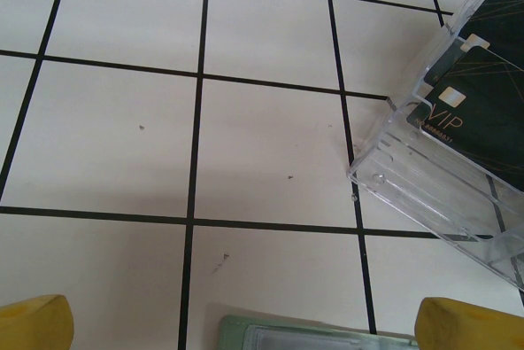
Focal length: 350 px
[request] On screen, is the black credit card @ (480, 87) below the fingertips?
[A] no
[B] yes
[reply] [A]
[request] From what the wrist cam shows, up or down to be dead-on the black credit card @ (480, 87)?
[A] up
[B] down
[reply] [A]
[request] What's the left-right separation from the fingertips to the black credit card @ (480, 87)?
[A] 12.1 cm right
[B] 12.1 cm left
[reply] [A]
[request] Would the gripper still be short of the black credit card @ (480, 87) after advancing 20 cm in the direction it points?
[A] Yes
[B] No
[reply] [B]
